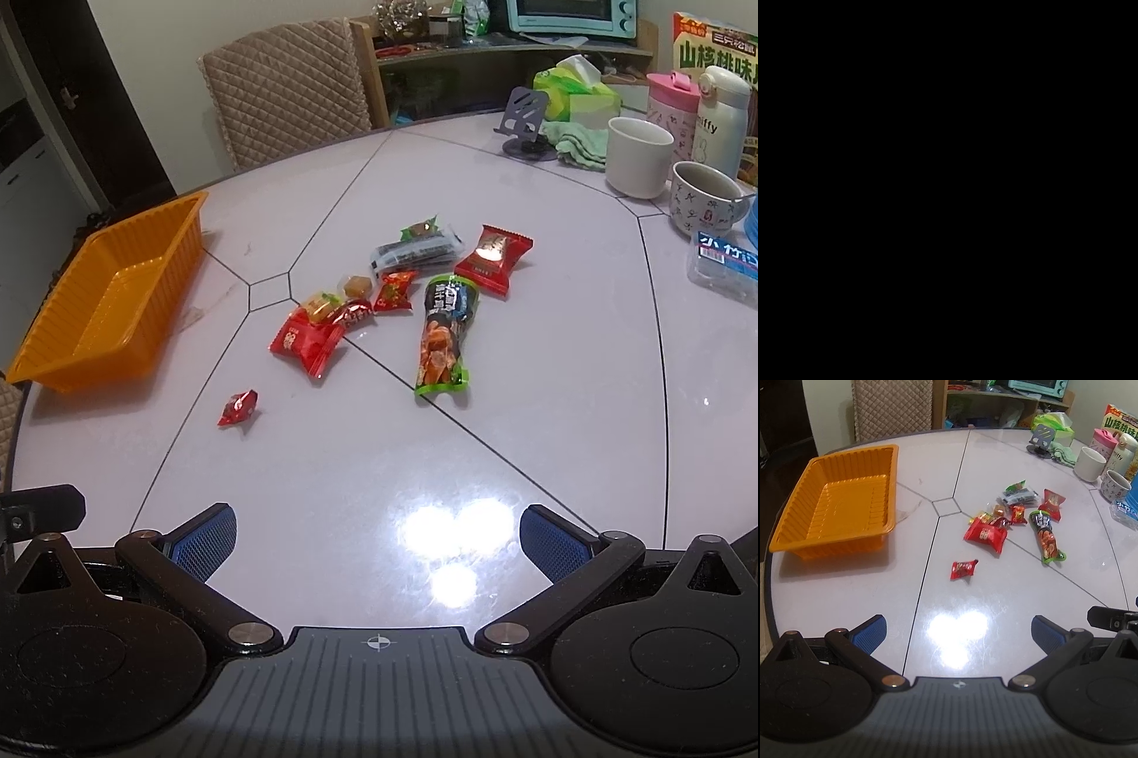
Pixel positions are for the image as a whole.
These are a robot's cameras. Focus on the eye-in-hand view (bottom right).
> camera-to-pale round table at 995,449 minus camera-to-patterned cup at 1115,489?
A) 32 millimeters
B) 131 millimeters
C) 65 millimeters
B) 131 millimeters
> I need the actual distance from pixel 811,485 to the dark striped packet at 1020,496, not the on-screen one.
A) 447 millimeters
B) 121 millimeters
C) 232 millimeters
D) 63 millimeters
A) 447 millimeters
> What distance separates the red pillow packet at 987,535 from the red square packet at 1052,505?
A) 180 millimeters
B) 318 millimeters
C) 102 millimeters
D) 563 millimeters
A) 180 millimeters
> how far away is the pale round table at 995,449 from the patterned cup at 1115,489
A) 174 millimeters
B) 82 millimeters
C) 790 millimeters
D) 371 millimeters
D) 371 millimeters
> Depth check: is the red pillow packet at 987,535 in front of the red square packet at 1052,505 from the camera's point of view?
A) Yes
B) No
A) Yes
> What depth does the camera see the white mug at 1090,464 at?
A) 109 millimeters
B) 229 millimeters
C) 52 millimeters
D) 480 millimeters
D) 480 millimeters
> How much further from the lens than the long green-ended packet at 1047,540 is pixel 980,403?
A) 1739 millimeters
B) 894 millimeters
B) 894 millimeters
